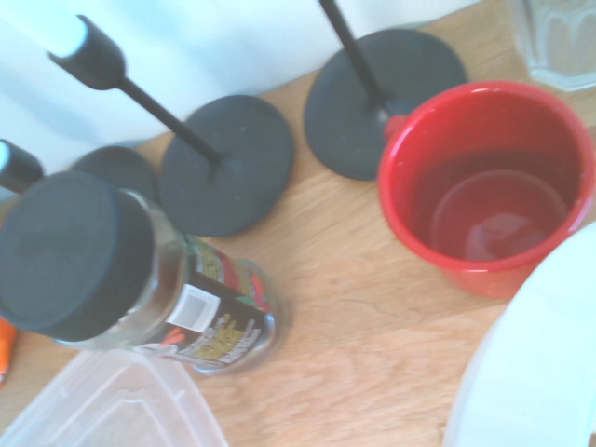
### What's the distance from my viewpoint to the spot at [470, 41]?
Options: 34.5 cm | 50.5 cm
34.5 cm

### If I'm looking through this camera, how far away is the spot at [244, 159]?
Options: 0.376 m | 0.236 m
0.376 m

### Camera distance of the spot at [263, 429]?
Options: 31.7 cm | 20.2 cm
31.7 cm

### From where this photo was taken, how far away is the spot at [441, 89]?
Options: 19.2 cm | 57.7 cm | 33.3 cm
33.3 cm

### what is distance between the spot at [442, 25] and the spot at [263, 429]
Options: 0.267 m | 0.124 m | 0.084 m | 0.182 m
0.267 m

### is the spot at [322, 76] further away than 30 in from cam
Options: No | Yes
No

